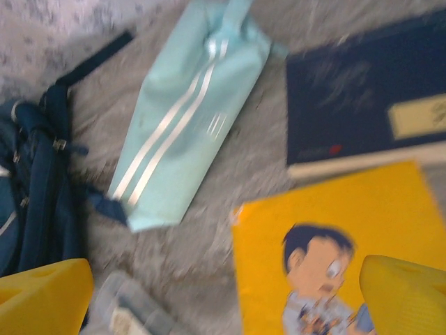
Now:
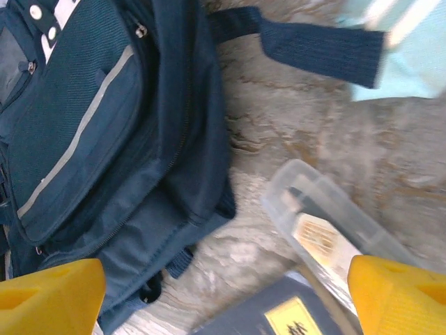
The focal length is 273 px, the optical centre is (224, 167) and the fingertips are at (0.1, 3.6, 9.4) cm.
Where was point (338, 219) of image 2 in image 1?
[136, 307]
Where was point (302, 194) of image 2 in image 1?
[117, 294]
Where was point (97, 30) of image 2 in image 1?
out of view
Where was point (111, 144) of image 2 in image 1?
out of view
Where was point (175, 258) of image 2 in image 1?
out of view
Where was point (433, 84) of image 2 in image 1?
[169, 218]
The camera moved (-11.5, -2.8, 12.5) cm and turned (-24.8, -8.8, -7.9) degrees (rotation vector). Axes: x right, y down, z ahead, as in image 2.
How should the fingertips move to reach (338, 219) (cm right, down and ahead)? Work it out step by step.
Same point in image 1: (136, 307)
Lens distortion: small
Without the rotation = (136, 307) rotated by (24.8, 8.8, 7.9) degrees = (179, 167)
Disparity in x = 179 - 338 = -159 px
Pixels from centre = 179 - 224 = -45 px
Depth = (focal length * move right - pixels from centre * move ahead) / disparity = (273 * (-11.5) - (-45) * 12.5) / (-159) = (-3139.5 - (-562.5)) / (-159) = -2577 / (-159) = 16.2 cm
Right of the camera = (x - centre x) * depth / focal length = (338 - 224) * 16.2 / 273 = 6.8 cm
Down from the camera = (y - centre y) * depth / focal length = (219 - 167) * 16.2 / 273 = 3.1 cm
From the fingertips = (right, down, depth) - fingertips = (6.8, 3.1, 16.2) - (0.1, 3.6, 9.4) = (6.7, -0.5, 6.8) cm
If I closed now, would that point be between the fingertips? no
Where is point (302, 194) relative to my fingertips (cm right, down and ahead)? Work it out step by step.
Same point in image 1: (117, 294)
Lens distortion: small
Without the rotation = (117, 294) rotated by (24.8, 8.8, 7.9) degrees = (163, 154)
Disparity in x = 163 - 302 = -139 px
Pixels from centre = 163 - 224 = -61 px
Depth = (focal length * move right - pixels from centre * move ahead) / disparity = (273 * (-11.5) - (-61) * 12.5) / (-139) = (-3139.5 - (-762.5)) / (-139) = -2377 / (-139) = 17.1 cm
Right of the camera = (x - centre x) * depth / focal length = (302 - 224) * 17.1 / 273 = 4.9 cm
Down from the camera = (y - centre y) * depth / focal length = (194 - 167) * 17.1 / 273 = 1.7 cm
From the fingertips = (right, down, depth) - fingertips = (4.9, 1.7, 17.1) - (0.1, 3.6, 9.4) = (4.8, -1.9, 7.7) cm
If I closed now, would that point be between the fingertips? no
